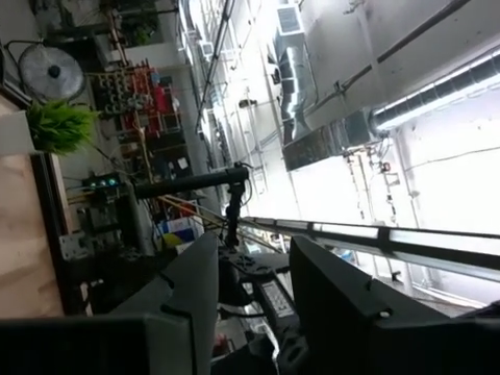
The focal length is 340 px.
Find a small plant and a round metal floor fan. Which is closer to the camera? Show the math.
Small plant: pixel (59, 121), depth ≈ 58.9 cm
Round metal floor fan: pixel (59, 82), depth ≈ 302.5 cm
Depths: 58.9 < 302.5
Closer: small plant
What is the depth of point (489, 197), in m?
1.99
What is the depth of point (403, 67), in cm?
217.4
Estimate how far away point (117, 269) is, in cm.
74.6
